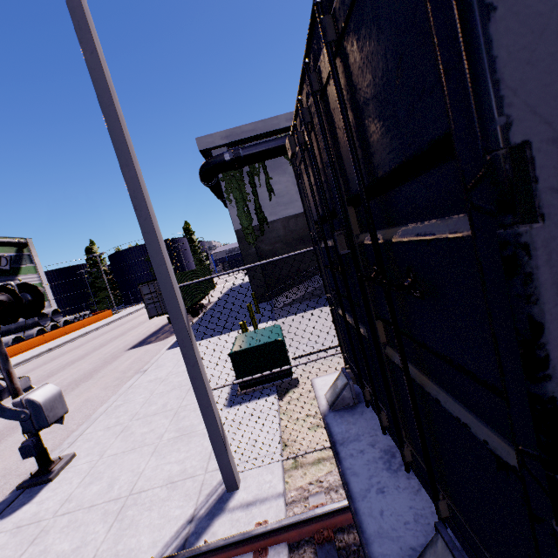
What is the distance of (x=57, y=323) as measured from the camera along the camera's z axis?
36.2 meters

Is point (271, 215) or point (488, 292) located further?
point (271, 215)

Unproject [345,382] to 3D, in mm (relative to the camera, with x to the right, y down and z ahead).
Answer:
(644, 997, 2693)

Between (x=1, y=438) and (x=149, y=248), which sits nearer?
(x=149, y=248)

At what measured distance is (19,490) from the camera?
17.4ft

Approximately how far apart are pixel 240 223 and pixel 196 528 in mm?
15408

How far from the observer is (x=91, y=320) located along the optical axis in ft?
125

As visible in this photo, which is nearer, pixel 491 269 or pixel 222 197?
pixel 491 269

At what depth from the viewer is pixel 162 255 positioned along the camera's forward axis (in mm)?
3572

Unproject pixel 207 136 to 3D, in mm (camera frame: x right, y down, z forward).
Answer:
(-4246, -8415, 16469)

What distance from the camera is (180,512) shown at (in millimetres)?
3836

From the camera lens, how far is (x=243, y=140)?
1694 centimetres

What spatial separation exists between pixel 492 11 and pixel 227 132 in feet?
60.0

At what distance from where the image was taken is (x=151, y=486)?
4465 mm

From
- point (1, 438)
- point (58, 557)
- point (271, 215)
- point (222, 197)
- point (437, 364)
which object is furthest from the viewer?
point (222, 197)

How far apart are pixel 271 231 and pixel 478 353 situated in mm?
17667

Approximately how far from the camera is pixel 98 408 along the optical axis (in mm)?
8984

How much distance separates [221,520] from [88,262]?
7327 cm

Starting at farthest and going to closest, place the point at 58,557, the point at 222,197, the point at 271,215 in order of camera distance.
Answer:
1. the point at 222,197
2. the point at 271,215
3. the point at 58,557

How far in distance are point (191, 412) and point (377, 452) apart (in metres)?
5.52

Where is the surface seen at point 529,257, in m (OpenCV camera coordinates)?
(0.50, -0.04, 0.55)

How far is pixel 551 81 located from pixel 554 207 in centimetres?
23

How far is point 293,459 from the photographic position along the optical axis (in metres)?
4.41
